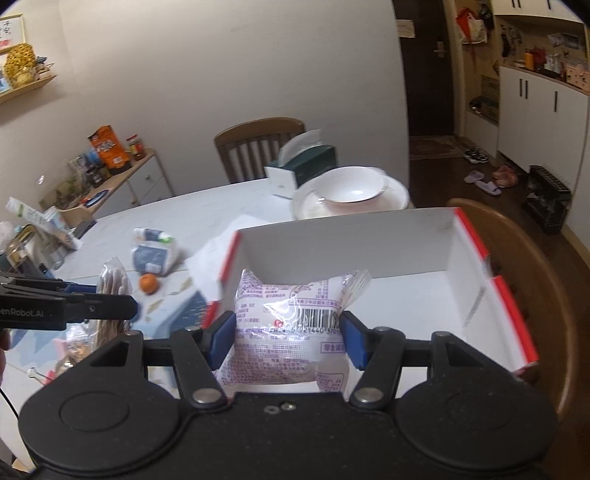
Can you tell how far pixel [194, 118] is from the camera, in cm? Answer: 117 cm
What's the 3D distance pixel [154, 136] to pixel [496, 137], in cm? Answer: 265 cm
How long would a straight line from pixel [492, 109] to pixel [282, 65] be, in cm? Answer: 202 cm
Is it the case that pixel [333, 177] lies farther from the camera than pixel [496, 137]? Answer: nope
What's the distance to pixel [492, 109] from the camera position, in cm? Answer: 170 cm
